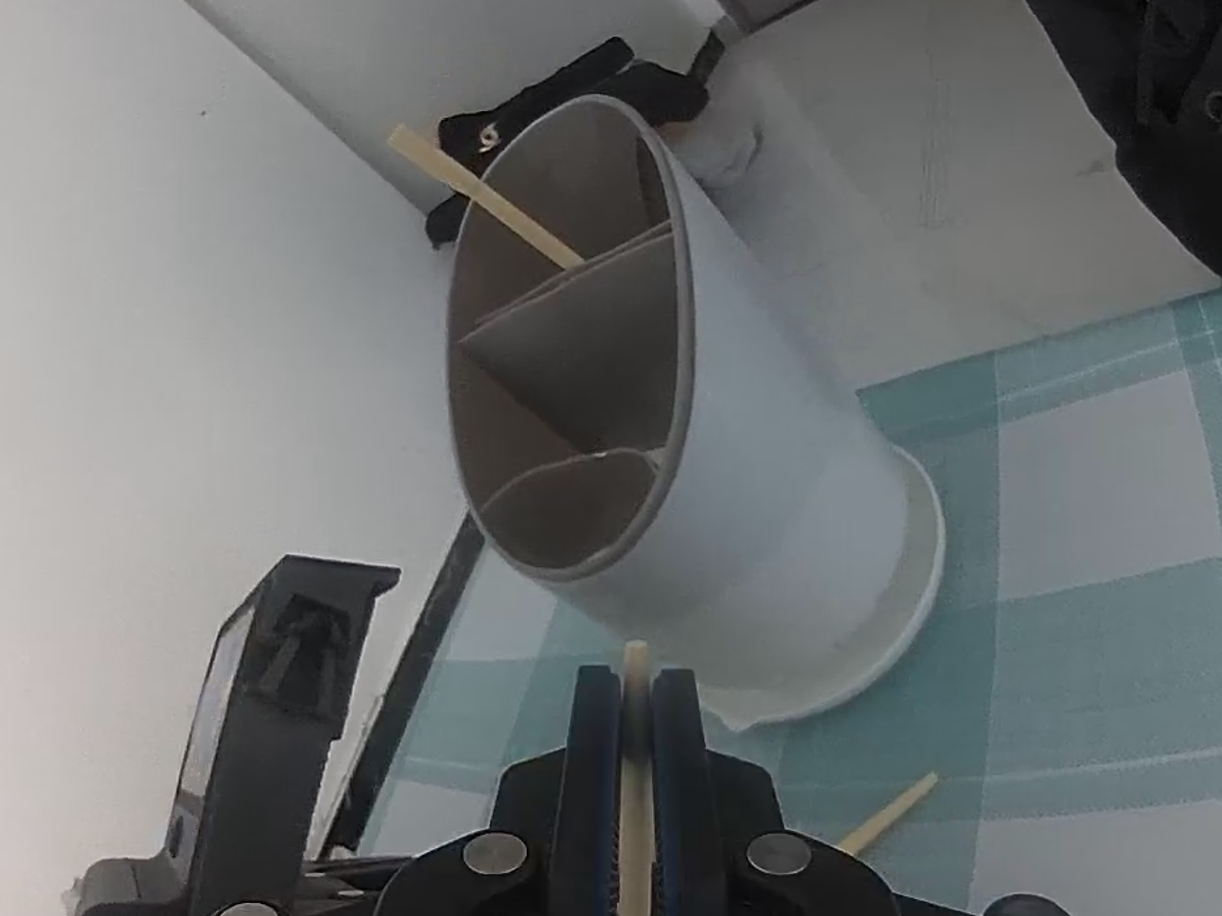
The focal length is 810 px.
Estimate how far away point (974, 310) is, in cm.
91.5
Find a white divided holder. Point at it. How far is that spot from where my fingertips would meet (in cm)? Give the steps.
Where the fingertips would meet: at (645, 705), depth ~ 12.9 cm
White divided holder: at (663, 456), depth ~ 18.1 cm
Ahead = object depth - fingertip depth = 18.1 - 12.9 = 5.2 cm
Right of the fingertips ~ 0.4 cm
Down from the fingertips ~ -4.3 cm
Total distance = sqrt(ahead**2 + right**2 + down**2) = sqrt(5.2**2 + 0.4**2 + (-4.3)**2) = 6.8 cm
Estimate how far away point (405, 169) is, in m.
1.344
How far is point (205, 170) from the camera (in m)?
1.044
